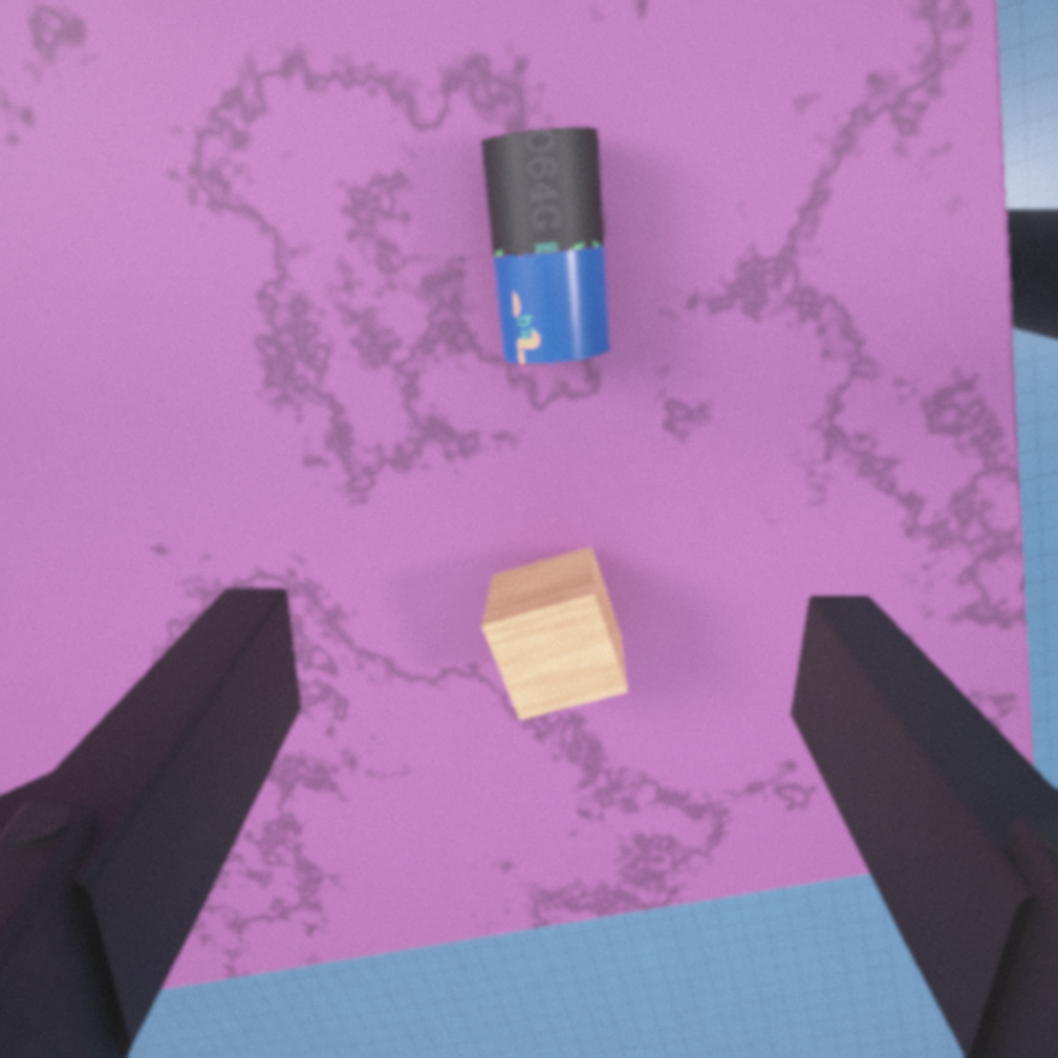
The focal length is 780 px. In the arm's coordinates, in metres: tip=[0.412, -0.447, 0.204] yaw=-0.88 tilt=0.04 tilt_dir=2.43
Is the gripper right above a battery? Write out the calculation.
Battery: pixel (547, 243)
Going straight down, the gripper lands at: (559, 416)
Gap right in the picture ≈ -0.004 m
Gap up in the picture ≈ 0.056 m
Picture right, in the arm's axes = (cos(yaw), sin(yaw)) = (cos(-0.88), sin(-0.88)) = (0.637, -0.771)
Picture up, in the arm's axes = (-sin(yaw), cos(yaw)) = (0.771, 0.637)
Move = gap right · picture right + gap up · picture up = -0.004 · (0.637, -0.771) + 0.056 · (0.771, 0.637) = (0.041, 0.039) m
Goal = tip + move = (0.412, -0.447) + (0.041, 0.039) = (0.453, -0.408) m
Length of the move = √(0.041² + 0.039²) = 0.057 m
Lined up (within 0.02 m)? 0.057 ≥ 0.02, so no
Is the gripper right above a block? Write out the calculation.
Block: pixel (554, 633)
Going straight down, the gripper lands at: (559, 416)
Gap right in the picture ≈ 0.001 m
Gap up in the picture ≈ -0.062 m
Picture right, in the arm's axes = (cos(yaw), sin(yaw)) = (cos(-0.88), sin(-0.88)) = (0.637, -0.771)
Picture up, in the arm's axes = (-sin(yaw), cos(yaw)) = (0.771, 0.637)
Move = gap right · picture right + gap up · picture up = 0.001 · (0.637, -0.771) + (-0.062) · (0.771, 0.637) = (-0.047, -0.040) m
Goal = tip + move = (0.412, -0.447) + (-0.047, -0.040) = (0.365, -0.487) m
Length of the move = √((-0.047)² + (-0.040)²) = 0.062 m
Lined up (within 0.02 m)? 0.062 ≥ 0.02, so no
